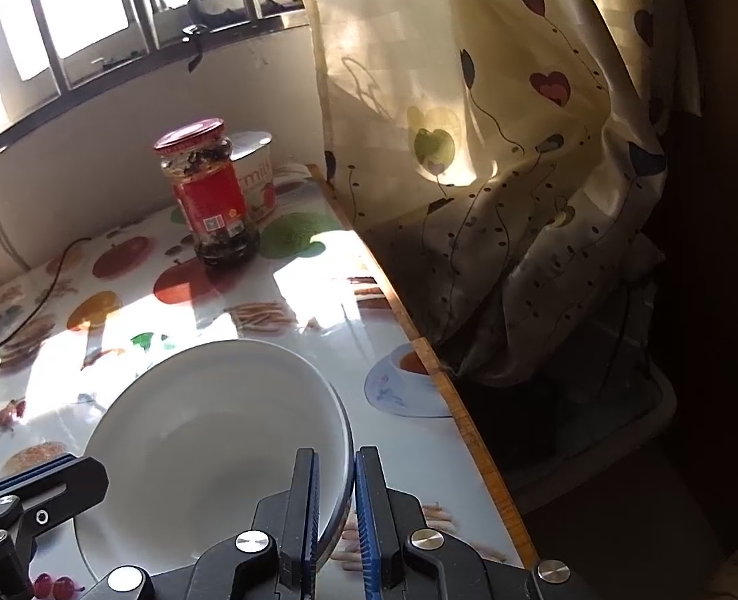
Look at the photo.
Can you tell if the spot at pixel (61, 548) is more than 0.37m away from the camera? Answer yes or no.
Answer:
No.
Can you tell if the spot at pixel (566, 401) is more than 0.8m away from the camera? Answer yes or no.
Answer:
No.
Can you tell if the spot at pixel (241, 200) is more than 0.7m away from the camera? Answer yes or no.
Answer:
No.
